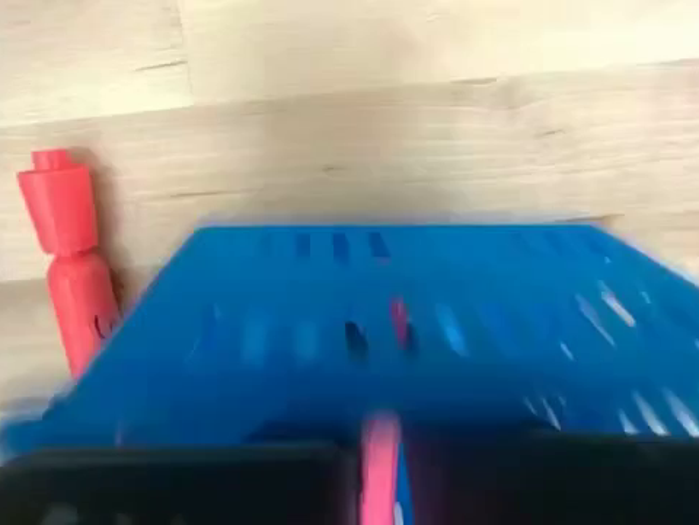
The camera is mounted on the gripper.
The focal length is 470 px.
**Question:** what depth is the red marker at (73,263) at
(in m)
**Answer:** Its depth is about 0.13 m.

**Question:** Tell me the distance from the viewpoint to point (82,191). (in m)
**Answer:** Close to 0.13 m.

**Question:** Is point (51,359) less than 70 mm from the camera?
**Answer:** no

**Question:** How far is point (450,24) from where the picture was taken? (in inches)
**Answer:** Looks like 5 in.

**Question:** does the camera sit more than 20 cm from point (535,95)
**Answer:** no

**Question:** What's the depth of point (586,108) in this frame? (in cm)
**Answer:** 15 cm, roughly.

